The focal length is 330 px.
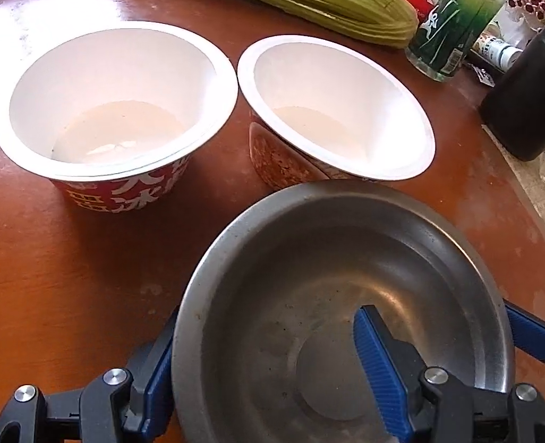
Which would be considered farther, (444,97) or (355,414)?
(444,97)

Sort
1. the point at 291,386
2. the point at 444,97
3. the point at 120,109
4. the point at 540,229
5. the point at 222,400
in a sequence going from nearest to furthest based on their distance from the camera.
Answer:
the point at 222,400 → the point at 291,386 → the point at 120,109 → the point at 540,229 → the point at 444,97

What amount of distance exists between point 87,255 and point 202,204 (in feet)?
0.202

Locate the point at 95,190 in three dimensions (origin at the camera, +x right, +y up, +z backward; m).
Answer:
(-0.068, 0.012, -0.112)

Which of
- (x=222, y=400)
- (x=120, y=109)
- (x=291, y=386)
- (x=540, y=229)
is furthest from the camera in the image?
(x=540, y=229)

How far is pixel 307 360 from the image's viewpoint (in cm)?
12.8

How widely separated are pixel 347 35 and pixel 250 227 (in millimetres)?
295

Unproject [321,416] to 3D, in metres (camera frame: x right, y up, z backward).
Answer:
(0.020, -0.081, -0.117)

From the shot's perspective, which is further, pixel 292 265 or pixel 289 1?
pixel 289 1

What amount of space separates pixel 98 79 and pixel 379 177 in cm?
15.4

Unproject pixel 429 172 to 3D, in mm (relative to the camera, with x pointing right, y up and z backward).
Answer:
(120, 38, -227)

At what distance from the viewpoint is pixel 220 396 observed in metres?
0.098

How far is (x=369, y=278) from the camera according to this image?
0.144 meters

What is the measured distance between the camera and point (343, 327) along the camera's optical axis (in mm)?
137

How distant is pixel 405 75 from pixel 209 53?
24.9cm

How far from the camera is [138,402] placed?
0.068 metres

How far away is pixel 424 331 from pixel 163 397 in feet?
0.399

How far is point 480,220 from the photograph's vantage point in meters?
0.221

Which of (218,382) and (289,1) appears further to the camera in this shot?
(289,1)

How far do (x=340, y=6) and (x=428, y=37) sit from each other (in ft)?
0.349

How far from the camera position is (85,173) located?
0.301 ft

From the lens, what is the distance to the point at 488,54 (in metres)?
0.399

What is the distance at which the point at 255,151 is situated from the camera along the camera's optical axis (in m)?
0.170
